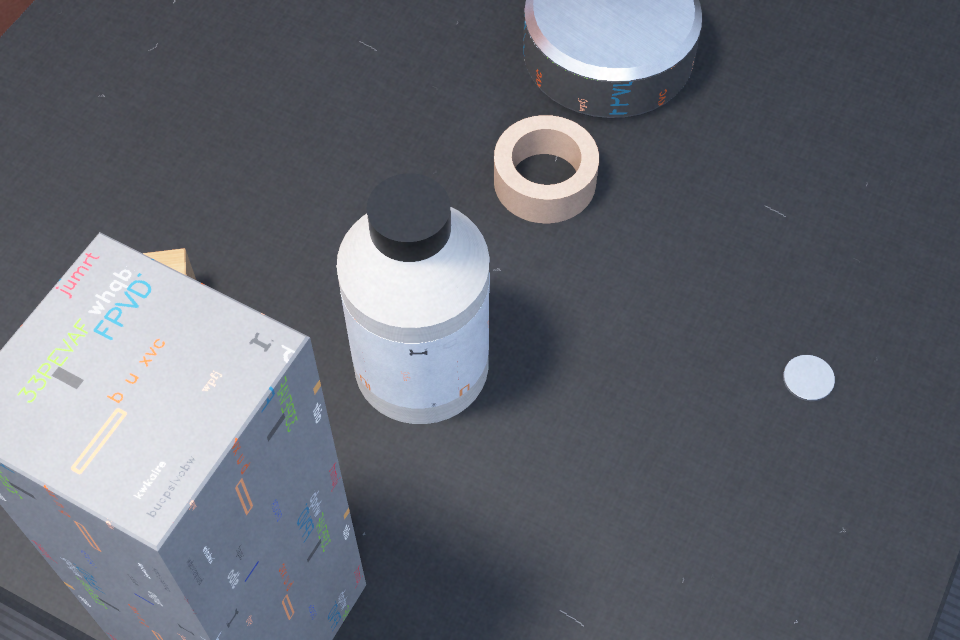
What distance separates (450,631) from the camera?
1.696 feet

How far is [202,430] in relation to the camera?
13.36 inches

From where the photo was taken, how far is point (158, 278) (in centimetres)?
36.2

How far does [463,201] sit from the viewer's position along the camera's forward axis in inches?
24.40

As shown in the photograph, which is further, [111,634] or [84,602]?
[111,634]

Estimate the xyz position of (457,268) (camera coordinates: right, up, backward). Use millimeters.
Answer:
(-8, 19, -490)

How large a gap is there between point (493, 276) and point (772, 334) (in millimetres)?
126

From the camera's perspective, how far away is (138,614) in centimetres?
41.8

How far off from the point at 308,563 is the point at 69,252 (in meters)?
0.24

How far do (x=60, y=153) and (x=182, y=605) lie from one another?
333mm

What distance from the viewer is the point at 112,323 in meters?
0.35

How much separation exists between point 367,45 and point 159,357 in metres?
0.35

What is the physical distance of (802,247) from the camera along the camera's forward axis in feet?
1.99

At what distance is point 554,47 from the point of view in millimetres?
621

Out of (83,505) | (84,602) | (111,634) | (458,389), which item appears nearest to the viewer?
(83,505)

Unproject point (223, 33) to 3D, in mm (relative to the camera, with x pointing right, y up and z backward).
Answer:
(-130, 145, -672)

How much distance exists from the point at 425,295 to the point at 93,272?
0.492 feet

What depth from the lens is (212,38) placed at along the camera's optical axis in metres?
0.67

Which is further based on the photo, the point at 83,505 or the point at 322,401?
the point at 322,401

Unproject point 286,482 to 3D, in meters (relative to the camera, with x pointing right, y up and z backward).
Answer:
(-0.056, -0.047, -0.387)

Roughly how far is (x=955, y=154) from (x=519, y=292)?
0.22 meters

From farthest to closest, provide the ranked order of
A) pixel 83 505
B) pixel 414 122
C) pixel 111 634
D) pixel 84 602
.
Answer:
pixel 414 122 > pixel 111 634 > pixel 84 602 > pixel 83 505
